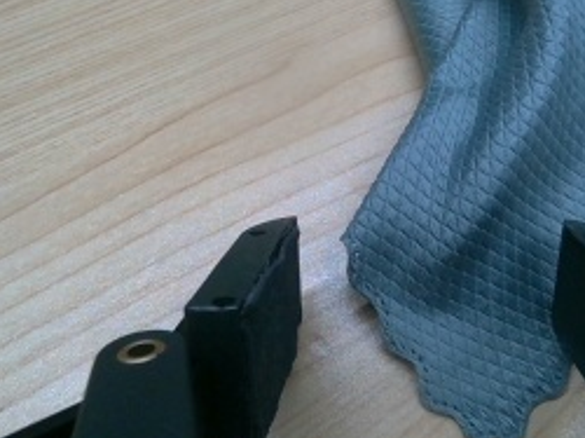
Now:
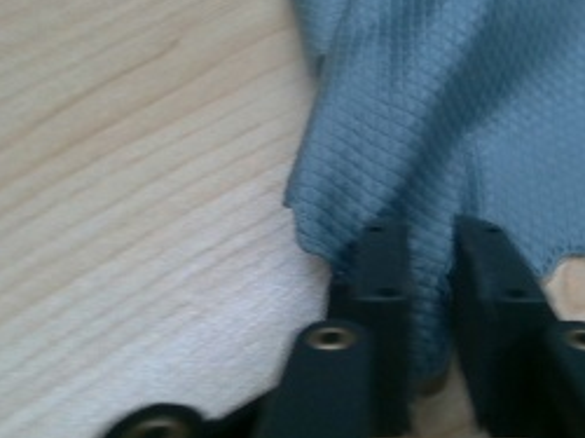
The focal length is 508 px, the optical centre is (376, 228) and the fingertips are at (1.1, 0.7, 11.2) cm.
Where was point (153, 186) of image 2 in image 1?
[268, 210]
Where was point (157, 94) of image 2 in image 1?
[270, 115]
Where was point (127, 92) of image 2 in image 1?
[238, 110]
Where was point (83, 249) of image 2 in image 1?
[193, 272]
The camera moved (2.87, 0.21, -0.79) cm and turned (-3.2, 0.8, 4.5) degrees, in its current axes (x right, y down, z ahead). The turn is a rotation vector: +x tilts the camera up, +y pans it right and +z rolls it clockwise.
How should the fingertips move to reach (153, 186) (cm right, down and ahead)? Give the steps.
Match in image 1: (268, 210)
Lens distortion: small
Corrected for the turn = (268, 210) rotated by (3.2, -0.8, -4.5) degrees = (258, 190)
Parallax in x = 258 - 153 = 105 px
Pixels from centre = 258 - 376 = -118 px
Depth = (focal length * move right - pixels from centre * move ahead) / parallax = (508 * 2.87 - (-118) * (-0.79)) / 105 = (1457.96 - 93.22) / 105 = 1364.74 / 105 = 13.0 cm
Right of the camera = (x - centre x) * depth / focal length = (153 - 376) * 13.0 / 508 = -5.7 cm
Down from the camera = (y - centre y) * depth / focal length = (186 - 228) * 13.0 / 508 = -1.1 cm
From the fingertips = (right, down, depth) - fingertips = (-5.7, -1.1, 13.0) - (1.1, 0.7, 11.2) = (-6.8, -1.8, 1.8) cm
Would closing now pinch that exact spot? no
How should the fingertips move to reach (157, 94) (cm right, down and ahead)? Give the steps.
Match in image 1: (270, 115)
Lens distortion: small
Corrected for the turn = (270, 115) rotated by (3.2, -0.8, -4.5) degrees = (251, 94)
Parallax in x = 251 - 157 = 94 px
Pixels from centre = 251 - 376 = -125 px
Depth = (focal length * move right - pixels from centre * move ahead) / parallax = (508 * 2.87 - (-125) * (-0.79)) / 94 = (1457.96 - 98.75) / 94 = 1359.21 / 94 = 14.5 cm
Right of the camera = (x - centre x) * depth / focal length = (157 - 376) * 14.5 / 508 = -6.3 cm
Down from the camera = (y - centre y) * depth / focal length = (94 - 228) * 14.5 / 508 = -3.8 cm
From the fingertips = (right, down, depth) - fingertips = (-6.3, -3.8, 14.5) - (1.1, 0.7, 11.2) = (-7.4, -4.5, 3.3) cm
Would closing now pinch that exact spot? no
